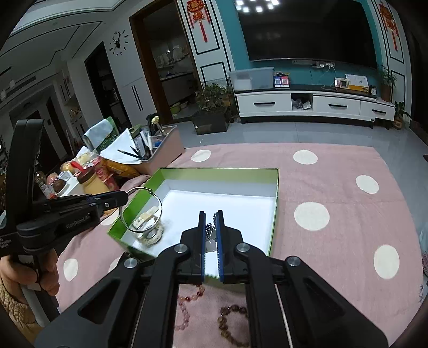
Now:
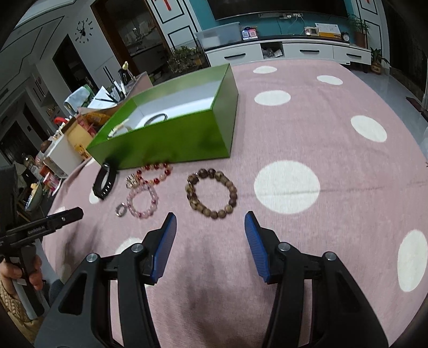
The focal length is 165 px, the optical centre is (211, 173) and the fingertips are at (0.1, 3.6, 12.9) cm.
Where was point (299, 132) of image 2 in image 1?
[327, 275]
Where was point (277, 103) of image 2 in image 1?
[316, 228]
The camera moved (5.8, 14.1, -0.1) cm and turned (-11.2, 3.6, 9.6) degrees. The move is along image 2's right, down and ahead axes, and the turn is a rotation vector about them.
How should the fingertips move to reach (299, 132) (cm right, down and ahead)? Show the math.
Match in image 1: (327, 275)
Lens distortion: too large to triangulate
Depth ~ 20.1 cm
Right of the camera ~ 12.3 cm
Down from the camera ~ -5.8 cm
From the fingertips = (right, down, depth) - fingertips = (12.3, -5.8, 20.1) - (0.1, 3.6, 12.9) = (12.2, -9.4, 7.2) cm
Is that point where the fingertips would close? no
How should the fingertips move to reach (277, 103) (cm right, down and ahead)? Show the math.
Match in image 1: (316, 228)
Lens distortion: too large to triangulate
Depth ~ 26.1 cm
Right of the camera ~ 11.9 cm
Down from the camera ~ -12.7 cm
From the fingertips = (right, down, depth) - fingertips = (11.9, -12.7, 26.1) - (0.1, 3.6, 12.9) = (11.8, -16.3, 13.2) cm
Is that point where the fingertips would close? no
